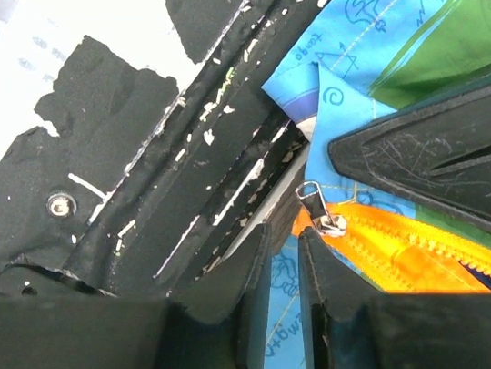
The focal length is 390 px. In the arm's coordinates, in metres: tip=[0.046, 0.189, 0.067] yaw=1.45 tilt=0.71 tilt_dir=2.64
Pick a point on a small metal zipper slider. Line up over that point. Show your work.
Small metal zipper slider: pixel (328, 223)
Spot straight below the gripper: (250, 196)
Gap right in the picture ≈ 0.019 m
Gap up in the picture ≈ 0.001 m
Picture right, in the arm's axes = (cos(yaw), sin(yaw)) = (cos(1.45), sin(1.45)) = (0.121, 0.993)
Picture up, in the arm's axes = (-sin(yaw), cos(yaw)) = (-0.993, 0.121)
Move = gap right * picture right + gap up * picture up = 0.019 * (0.121, 0.993) + 0.001 * (-0.993, 0.121) = (0.001, 0.019) m
New position = tip + move = (0.046, 0.189) + (0.001, 0.019) = (0.047, 0.208) m
Distance to move = sqrt(0.001^2 + 0.019^2) = 0.019 m
Lined up before moving (within 0.02 m)? 0.019 < 0.02, so yes
